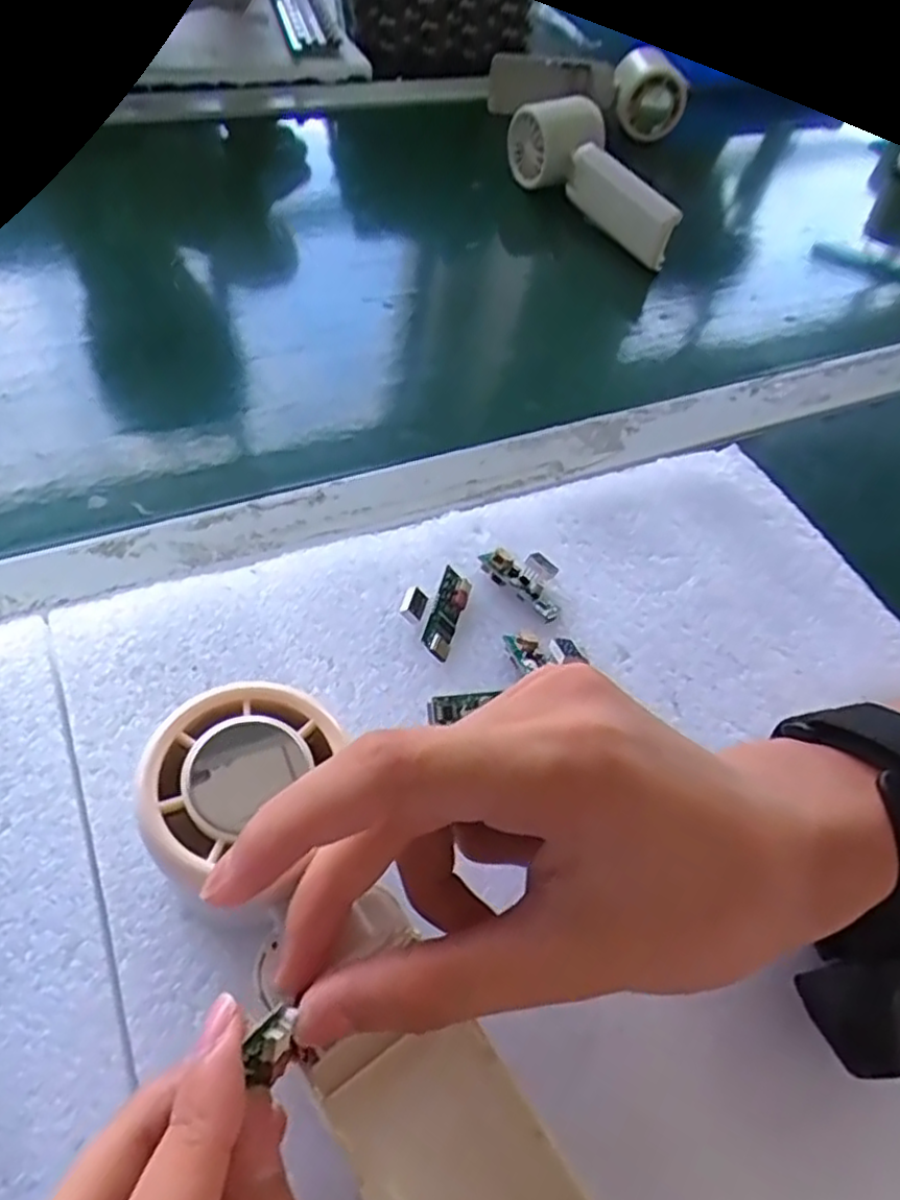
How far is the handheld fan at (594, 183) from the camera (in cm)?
53.4
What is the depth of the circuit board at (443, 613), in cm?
28.4
